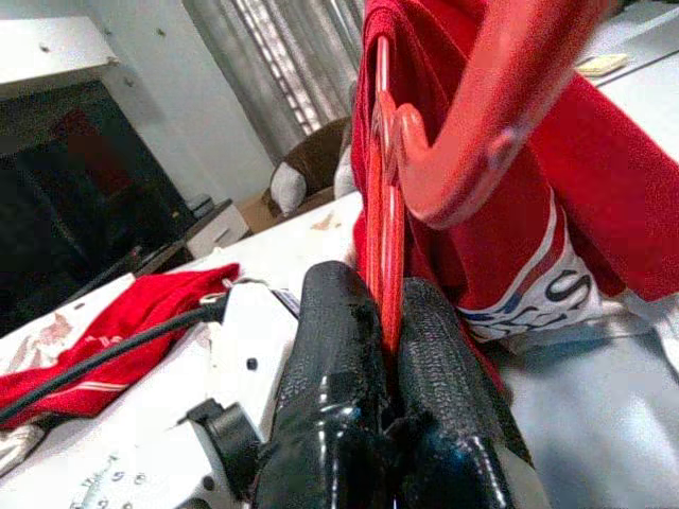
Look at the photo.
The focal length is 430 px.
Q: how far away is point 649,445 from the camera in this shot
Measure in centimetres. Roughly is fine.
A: 21 cm
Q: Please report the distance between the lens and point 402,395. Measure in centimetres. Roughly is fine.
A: 6 cm
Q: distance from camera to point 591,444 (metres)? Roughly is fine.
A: 0.22 m
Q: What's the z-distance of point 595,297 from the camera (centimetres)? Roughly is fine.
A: 24 cm
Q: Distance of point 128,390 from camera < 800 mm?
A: Yes
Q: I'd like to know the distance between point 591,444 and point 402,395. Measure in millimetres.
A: 215 mm
